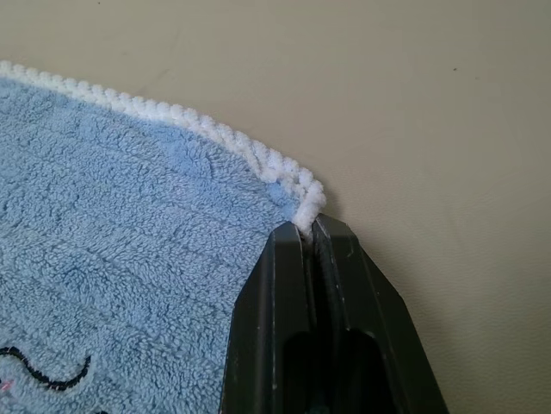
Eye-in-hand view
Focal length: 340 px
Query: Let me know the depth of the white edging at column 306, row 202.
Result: 9.7 cm
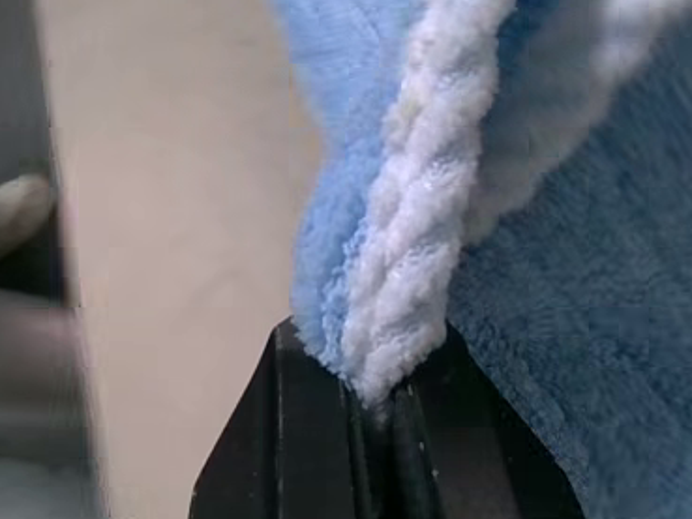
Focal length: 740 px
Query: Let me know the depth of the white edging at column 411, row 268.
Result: 7.2 cm
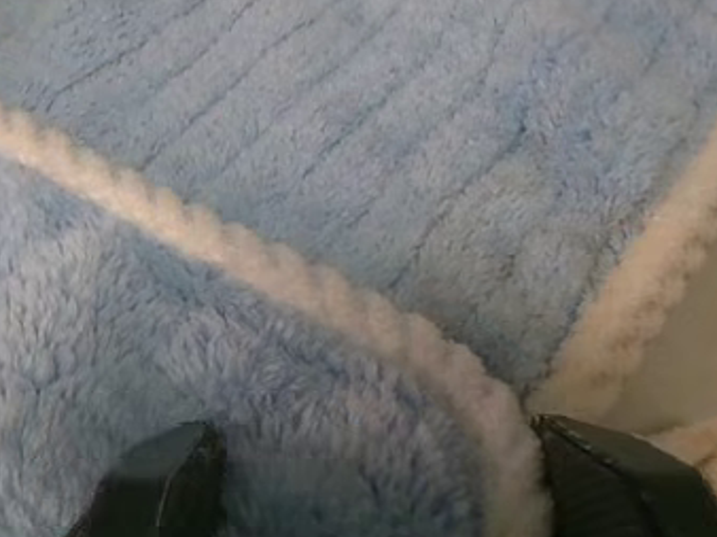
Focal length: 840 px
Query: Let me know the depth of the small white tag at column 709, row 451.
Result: 10.5 cm
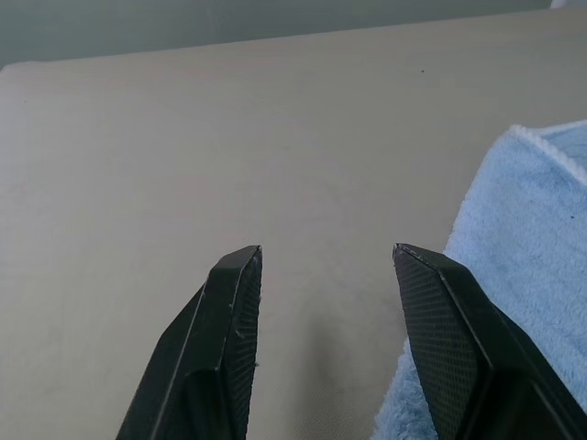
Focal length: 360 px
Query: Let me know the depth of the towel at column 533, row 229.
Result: 15.5 cm
